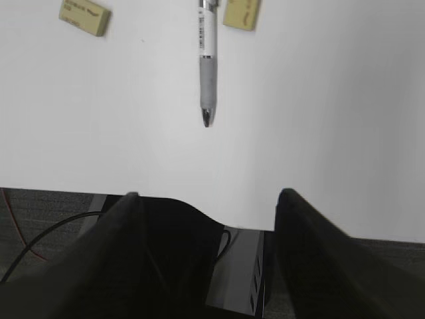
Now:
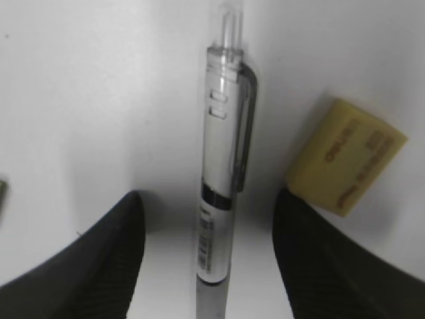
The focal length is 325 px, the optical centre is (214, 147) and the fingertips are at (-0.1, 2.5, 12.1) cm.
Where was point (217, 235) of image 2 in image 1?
[207, 26]
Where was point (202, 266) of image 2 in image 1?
[200, 46]
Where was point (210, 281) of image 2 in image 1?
[204, 55]
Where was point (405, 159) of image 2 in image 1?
out of view
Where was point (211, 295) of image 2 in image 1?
[206, 65]
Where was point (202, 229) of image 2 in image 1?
[199, 24]
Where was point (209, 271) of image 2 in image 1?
[204, 48]
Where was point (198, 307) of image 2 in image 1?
[200, 73]
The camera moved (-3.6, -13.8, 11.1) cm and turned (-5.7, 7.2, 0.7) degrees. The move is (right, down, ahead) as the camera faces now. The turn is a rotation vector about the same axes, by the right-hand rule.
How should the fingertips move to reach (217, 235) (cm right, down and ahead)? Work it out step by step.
Match in image 1: (207, 26)
Lens distortion: small
Corrected for the turn = (207, 26) rotated by (5.7, -7.2, -0.7) degrees = (163, -14)
Disparity in y = -14 − 235 = -249 px
Pixels from centre = -14 − 147 = -161 px
Depth = (focal length × move down − pixels from centre × move ahead) / disparity = (325 × (-13.8) − (-161) × 11.1) / (-249) = (-4485 − (-1787.1)) / (-249) = -2697.9 / (-249) = 10.8 cm
Right of the camera = (x − centre x) × depth / focal length = (217 − 214) × 10.8 / 325 = 0.1 cm
Down from the camera = (y − centre y) × depth / focal length = (235 − 147) × 10.8 / 325 = 2.9 cm
Offset = (right, down, depth) − fingertips = (0.1, 2.9, 10.8) − (-0.1, 2.5, 12.1) = (0.2, 0.4, -1.3) cm
Would closing now pinch that exact spot? yes
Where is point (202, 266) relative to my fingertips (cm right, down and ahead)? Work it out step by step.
Match in image 1: (200, 46)
Lens distortion: small
Corrected for the turn = (200, 46) rotated by (5.7, -7.2, -0.7) degrees = (156, 8)
Disparity in y = 8 − 266 = -258 px
Pixels from centre = 8 − 147 = -139 px
Depth = (focal length × move down − pixels from centre × move ahead) / disparity = (325 × (-13.8) − (-139) × 11.1) / (-258) = (-4485 − (-1542.9)) / (-258) = -2942.1 / (-258) = 11.4 cm
Right of the camera = (x − centre x) × depth / focal length = (202 − 214) × 11.4 / 325 = -0.4 cm
Down from the camera = (y − centre y) × depth / focal length = (266 − 147) × 11.4 / 325 = 4.2 cm
Offset = (right, down, depth) − fingertips = (-0.4, 4.2, 11.4) − (-0.1, 2.5, 12.1) = (-0.3, 1.7, -0.7) cm
Would closing now pinch that exact spot? maybe
